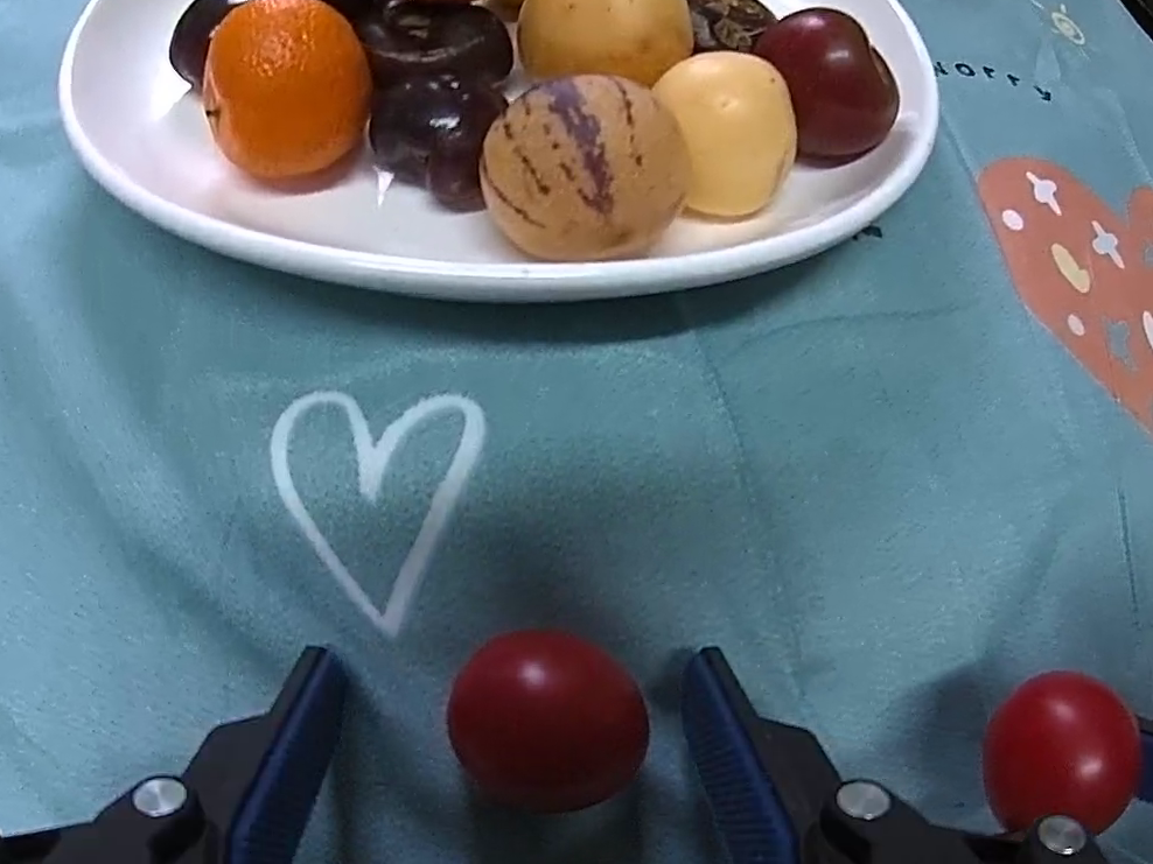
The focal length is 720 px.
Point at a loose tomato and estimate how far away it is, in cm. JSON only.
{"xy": [547, 736], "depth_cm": 10.2}
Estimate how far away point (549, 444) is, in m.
0.14
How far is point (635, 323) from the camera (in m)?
0.15
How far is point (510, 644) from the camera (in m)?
0.11
